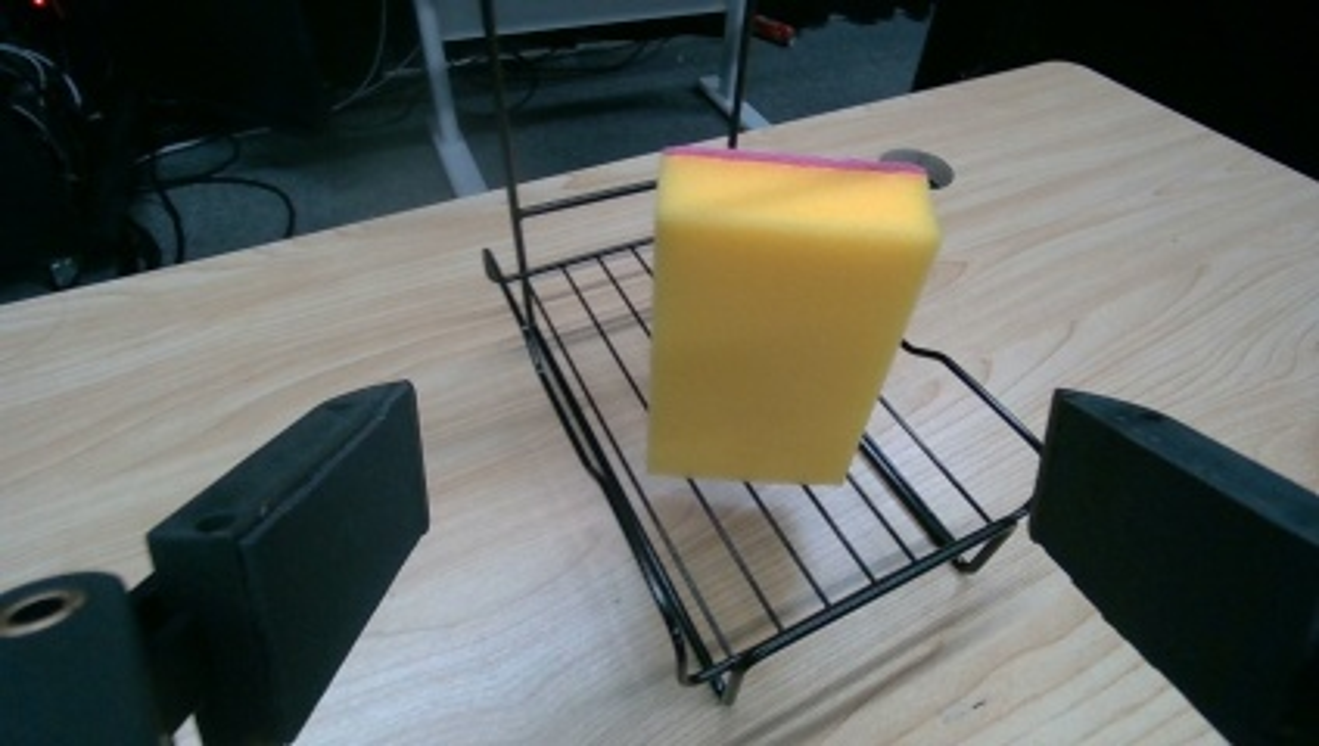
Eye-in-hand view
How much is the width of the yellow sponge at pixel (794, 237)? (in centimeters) 6.5 centimeters.
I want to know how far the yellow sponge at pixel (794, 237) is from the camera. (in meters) 0.160 meters.
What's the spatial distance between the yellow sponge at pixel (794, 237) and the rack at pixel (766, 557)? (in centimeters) 14.2 centimeters.
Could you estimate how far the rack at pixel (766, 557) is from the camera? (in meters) 0.258 meters.
